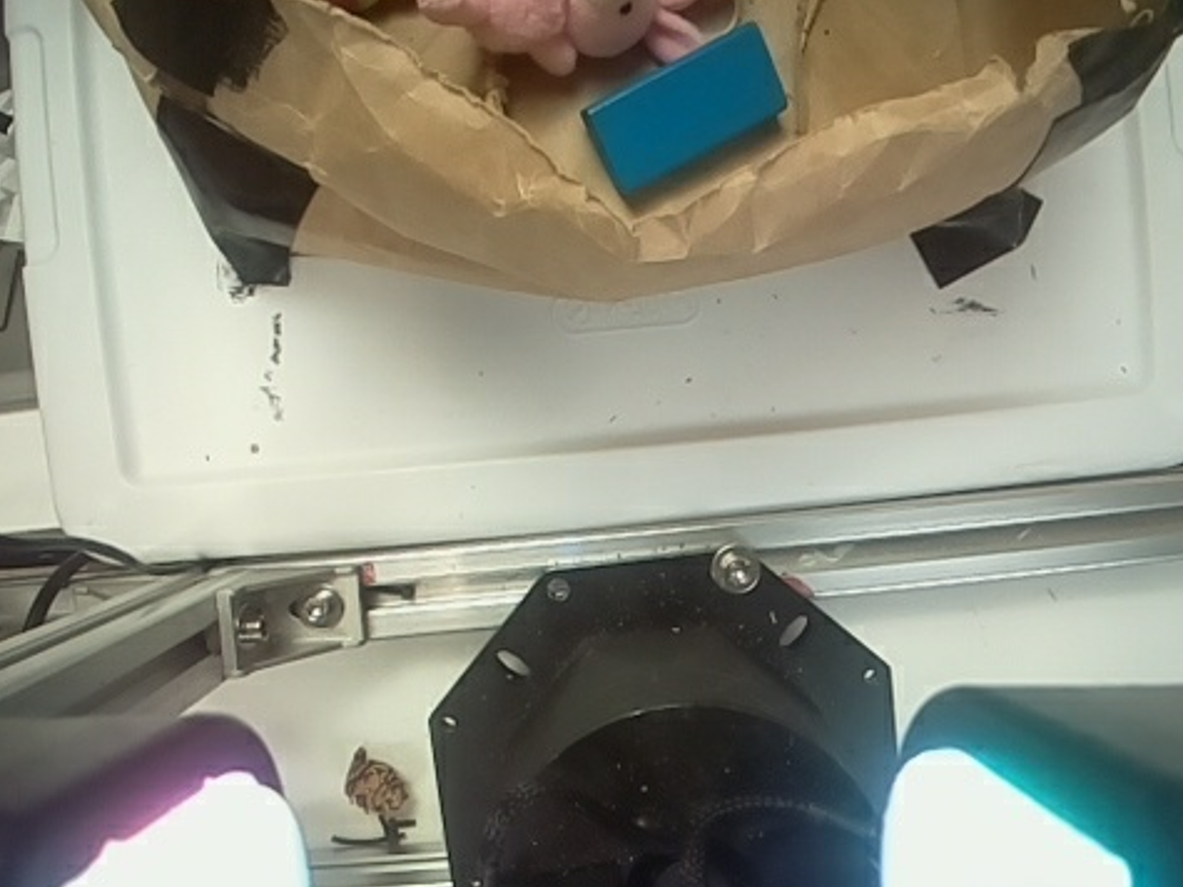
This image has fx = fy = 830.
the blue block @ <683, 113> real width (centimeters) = 3.1
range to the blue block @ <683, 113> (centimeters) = 27.1
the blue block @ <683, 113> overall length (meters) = 0.066
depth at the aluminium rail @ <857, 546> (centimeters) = 29.6
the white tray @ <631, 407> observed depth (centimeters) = 29.9
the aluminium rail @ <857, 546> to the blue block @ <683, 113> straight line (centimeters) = 16.3
